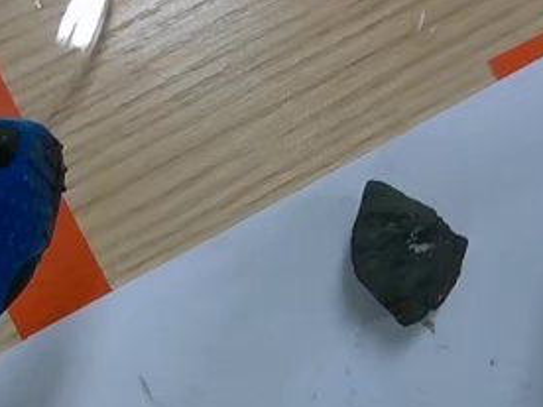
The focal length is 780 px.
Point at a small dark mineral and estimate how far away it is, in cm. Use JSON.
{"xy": [404, 252], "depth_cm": 15.3}
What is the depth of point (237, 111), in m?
0.17
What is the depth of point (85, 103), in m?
0.17
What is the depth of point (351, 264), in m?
0.17
